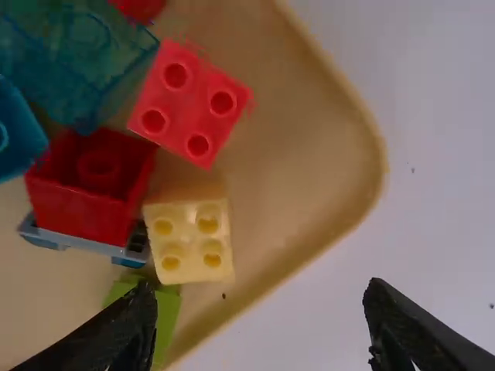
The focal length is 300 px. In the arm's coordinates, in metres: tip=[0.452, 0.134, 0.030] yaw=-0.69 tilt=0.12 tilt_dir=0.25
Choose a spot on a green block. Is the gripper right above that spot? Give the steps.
Green block: at (167, 295)
Going straight down, the gripper lands at: (247, 224)
Offset right in the picture ≈ -0.038 m
Offset up in the picture ≈ -0.030 m
Picture right, in the arm's axes = (cos(yaw), sin(yaw)) = (cos(-0.69), sin(-0.69)) = (0.771, -0.637)
Picture up, in the arm's axes = (-sin(yaw), cos(yaw)) = (0.637, 0.771)
Move = offset right × picture right + offset up × picture up = -0.038 × (0.771, -0.637) + (-0.030) × (0.637, 0.771) = (-0.048, 0.001) m
Target = tip + move = (0.452, 0.134) + (-0.048, 0.001) = (0.404, 0.135) m
Distance to move = √((-0.048)² + 0.001²) = 0.048 m
Lined up (within 0.02 m)? 0.048 ≥ 0.02, so no
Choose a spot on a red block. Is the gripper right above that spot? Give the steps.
Red block: at (88, 185)
Going straight down, the gripper lands at: (247, 224)
Offset right in the picture ≈ -0.055 m
Offset up in the picture ≈ 0.031 m
Picture right, in the arm's axes = (cos(yaw), sin(yaw)) = (cos(-0.69), sin(-0.69)) = (0.771, -0.637)
Picture up, in the arm's axes = (-sin(yaw), cos(yaw)) = (0.637, 0.771)
Move = offset right × picture right + offset up × picture up = -0.055 × (0.771, -0.637) + 0.031 × (0.637, 0.771) = (-0.023, 0.059) m
Target = tip + move = (0.452, 0.134) + (-0.023, 0.059) = (0.429, 0.193) m
Distance to move = √((-0.023)² + 0.059²) = 0.063 m
Lined up (within 0.02 m)? 0.063 ≥ 0.02, so no
